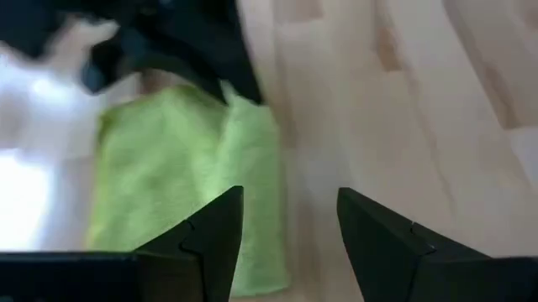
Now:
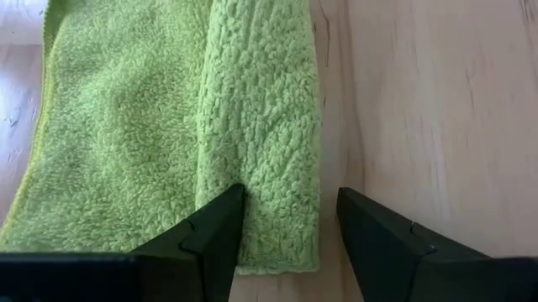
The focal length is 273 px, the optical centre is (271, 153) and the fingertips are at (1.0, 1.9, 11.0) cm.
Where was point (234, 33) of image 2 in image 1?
[235, 152]
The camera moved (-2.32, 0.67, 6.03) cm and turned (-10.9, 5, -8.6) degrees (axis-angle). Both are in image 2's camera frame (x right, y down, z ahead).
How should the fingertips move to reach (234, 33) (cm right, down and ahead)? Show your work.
Match in image 1: (235, 152)
Lens distortion: small
With the camera's turn undone = (235, 152) rotated by (10.9, -5, 8.6) degrees = (214, 92)
Shift in y = 92 − 33 = 59 px
Pixels from centre = 92 − 153 = -61 px
Depth = (focal length × move down − pixels from centre × move ahead) ÷ shift = (273 × 0.67 − (-61) × 6.03) ÷ 59 = (182.91 − (-367.83)) ÷ 59 = 550.74 ÷ 59 = 9.3 cm
Right of the camera = (x − centre x) × depth ÷ focal length = (234 − 271) × 9.3 ÷ 273 = -1.3 cm
Down from the camera = (y − centre y) × depth ÷ focal length = (33 − 153) × 9.3 ÷ 273 = -4.1 cm
From the fingertips = (right, down, depth) − fingertips = (-1.3, -4.1, 9.3) − (1.0, 1.9, 11.0) = (-2.3, -6.0, -1.7) cm
Between the fingers? no
